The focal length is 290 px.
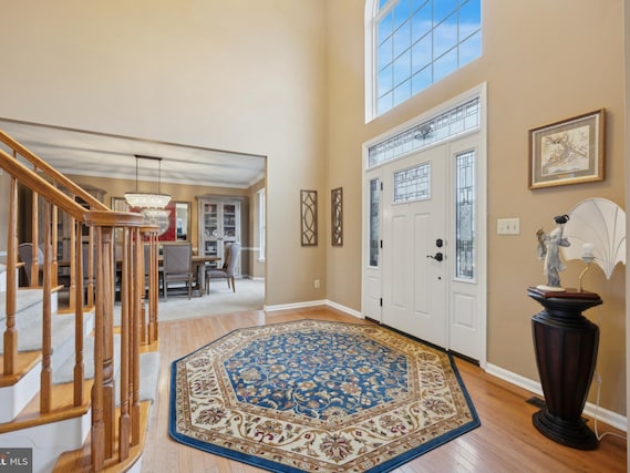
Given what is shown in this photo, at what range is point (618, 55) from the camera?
1.73 m

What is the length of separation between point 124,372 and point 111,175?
6.89m

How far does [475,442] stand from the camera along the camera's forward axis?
1572 millimetres

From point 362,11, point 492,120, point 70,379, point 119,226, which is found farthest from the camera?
point 362,11

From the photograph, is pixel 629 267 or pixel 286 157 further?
pixel 286 157

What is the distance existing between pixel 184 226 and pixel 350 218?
5.01 m

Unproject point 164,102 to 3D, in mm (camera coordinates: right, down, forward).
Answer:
(-1914, -1696, 3664)

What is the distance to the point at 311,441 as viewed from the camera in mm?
1538

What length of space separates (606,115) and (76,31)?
4.96 metres

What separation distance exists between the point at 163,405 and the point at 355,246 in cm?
286

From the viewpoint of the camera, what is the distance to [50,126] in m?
3.19

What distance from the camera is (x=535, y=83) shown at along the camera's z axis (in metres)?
2.12

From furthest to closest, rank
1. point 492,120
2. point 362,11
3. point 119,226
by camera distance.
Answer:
1. point 362,11
2. point 492,120
3. point 119,226

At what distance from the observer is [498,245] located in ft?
7.68

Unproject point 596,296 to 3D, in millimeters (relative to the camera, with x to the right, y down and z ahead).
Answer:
(1505, 321, 1595)

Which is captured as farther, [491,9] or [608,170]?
[491,9]

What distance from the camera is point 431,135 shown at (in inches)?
118

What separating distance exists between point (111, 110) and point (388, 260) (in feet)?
12.2

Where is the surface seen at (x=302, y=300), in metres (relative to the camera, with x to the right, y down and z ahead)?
(-0.20, 0.99, 4.50)

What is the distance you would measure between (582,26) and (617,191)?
1.09 m

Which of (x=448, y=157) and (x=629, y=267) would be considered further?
(x=448, y=157)

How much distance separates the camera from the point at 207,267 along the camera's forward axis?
646cm

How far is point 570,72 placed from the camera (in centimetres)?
194
